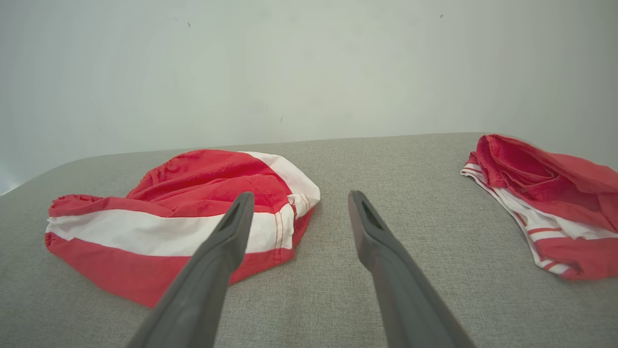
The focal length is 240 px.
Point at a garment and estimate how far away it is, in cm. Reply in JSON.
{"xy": [183, 212], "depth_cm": 21.4}
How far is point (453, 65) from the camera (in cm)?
55.0
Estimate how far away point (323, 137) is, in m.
0.667
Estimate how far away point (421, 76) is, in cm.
56.8
